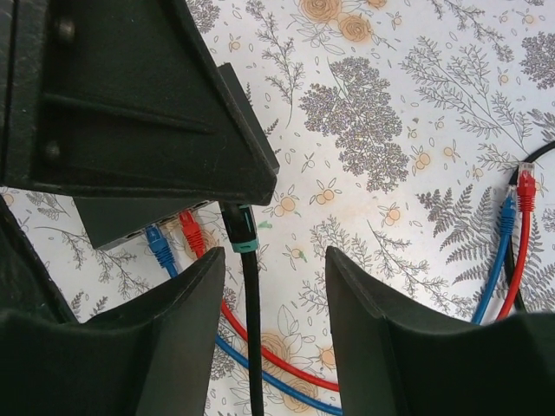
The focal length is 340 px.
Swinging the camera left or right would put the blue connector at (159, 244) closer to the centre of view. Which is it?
Left
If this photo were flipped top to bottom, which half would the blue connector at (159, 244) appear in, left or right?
Left
